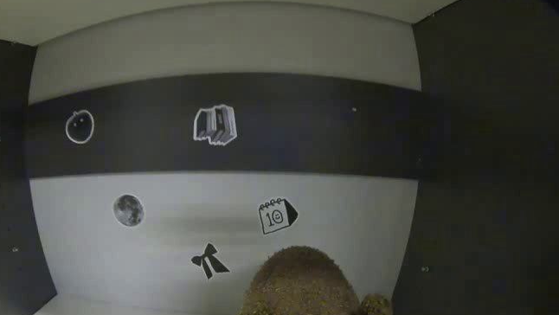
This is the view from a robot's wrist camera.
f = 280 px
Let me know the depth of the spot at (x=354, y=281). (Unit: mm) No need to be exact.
Depth: 302 mm.

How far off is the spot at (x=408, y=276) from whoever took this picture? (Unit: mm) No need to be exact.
It's about 281 mm away.

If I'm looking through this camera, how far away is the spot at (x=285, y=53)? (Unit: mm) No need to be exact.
289 mm.

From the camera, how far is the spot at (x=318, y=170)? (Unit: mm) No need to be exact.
That's 295 mm.

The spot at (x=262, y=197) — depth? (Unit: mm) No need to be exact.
Approximately 292 mm.

